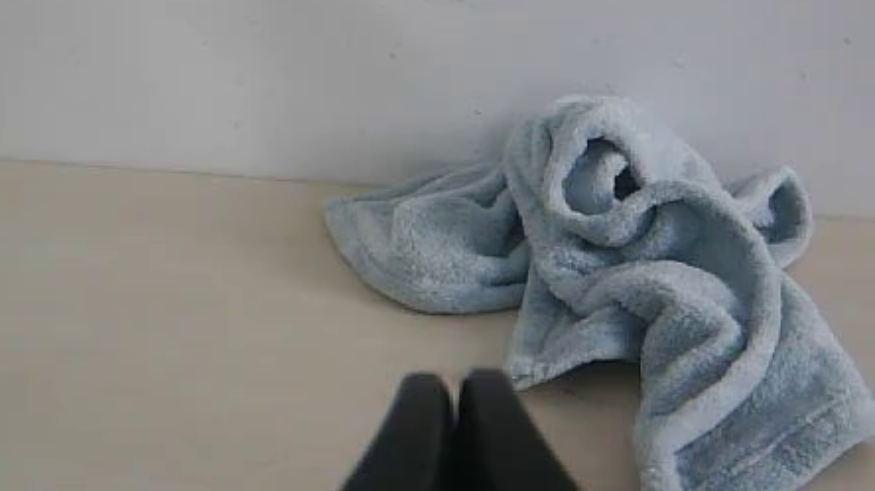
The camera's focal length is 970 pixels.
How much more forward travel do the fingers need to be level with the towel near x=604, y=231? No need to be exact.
Roughly 38 centimeters ahead of the tips.

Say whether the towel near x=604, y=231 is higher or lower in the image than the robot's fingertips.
In the image, the towel near x=604, y=231 appears higher than the robot's fingertips.

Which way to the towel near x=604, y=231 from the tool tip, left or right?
Pretty sure it's right.

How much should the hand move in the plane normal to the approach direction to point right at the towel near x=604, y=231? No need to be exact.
Go 8 centimeters right and 14 centimeters down.

